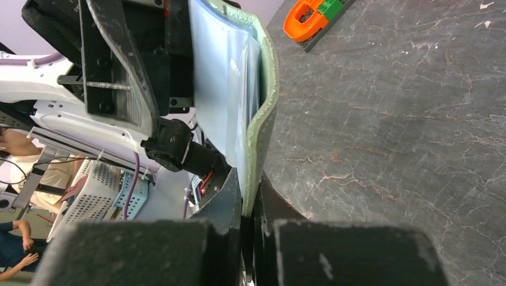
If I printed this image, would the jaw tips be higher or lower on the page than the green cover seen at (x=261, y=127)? Lower
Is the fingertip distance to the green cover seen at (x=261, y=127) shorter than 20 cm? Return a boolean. True
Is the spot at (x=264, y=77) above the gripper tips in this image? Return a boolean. True
